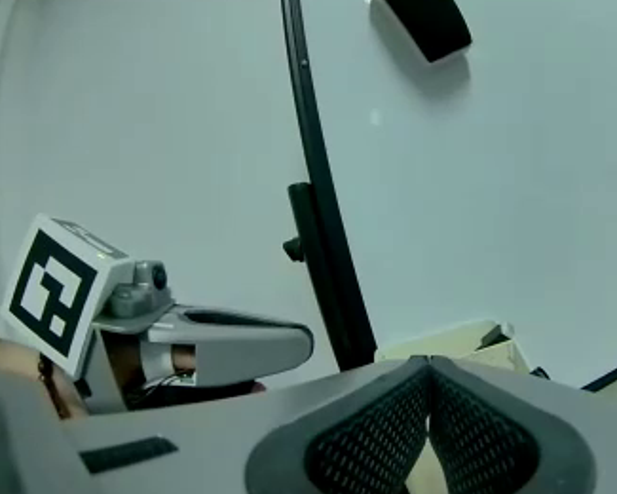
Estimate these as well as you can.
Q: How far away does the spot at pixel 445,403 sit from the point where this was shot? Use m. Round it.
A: It's roughly 0.09 metres from the lens.
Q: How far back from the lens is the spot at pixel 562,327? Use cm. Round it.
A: The camera is 25 centimetres from the spot at pixel 562,327.
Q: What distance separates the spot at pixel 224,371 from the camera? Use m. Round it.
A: 0.18 metres, roughly.
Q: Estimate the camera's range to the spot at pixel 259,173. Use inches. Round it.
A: Maybe 20 inches.
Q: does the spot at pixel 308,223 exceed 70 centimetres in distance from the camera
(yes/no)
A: No
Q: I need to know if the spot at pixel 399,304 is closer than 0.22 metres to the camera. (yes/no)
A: No
